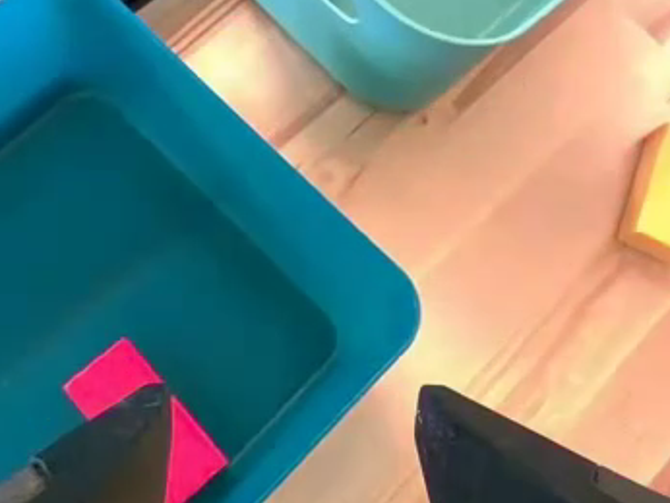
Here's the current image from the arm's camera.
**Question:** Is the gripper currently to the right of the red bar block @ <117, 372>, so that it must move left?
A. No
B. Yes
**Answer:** B. Yes

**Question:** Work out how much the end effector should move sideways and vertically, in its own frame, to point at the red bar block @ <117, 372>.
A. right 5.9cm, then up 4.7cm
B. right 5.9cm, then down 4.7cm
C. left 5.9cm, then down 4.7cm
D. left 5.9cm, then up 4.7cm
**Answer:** C. left 5.9cm, then down 4.7cm

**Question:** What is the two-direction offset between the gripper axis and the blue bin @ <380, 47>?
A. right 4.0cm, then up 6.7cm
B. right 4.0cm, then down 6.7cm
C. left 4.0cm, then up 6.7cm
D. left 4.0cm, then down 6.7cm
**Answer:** A. right 4.0cm, then up 6.7cm

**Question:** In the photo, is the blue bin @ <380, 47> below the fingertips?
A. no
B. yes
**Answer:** A. no

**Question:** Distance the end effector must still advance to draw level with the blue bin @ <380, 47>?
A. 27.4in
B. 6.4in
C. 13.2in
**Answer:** B. 6.4in

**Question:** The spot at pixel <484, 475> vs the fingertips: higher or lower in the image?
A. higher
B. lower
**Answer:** B. lower

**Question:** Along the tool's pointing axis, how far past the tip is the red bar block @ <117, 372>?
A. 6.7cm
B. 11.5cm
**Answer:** B. 11.5cm

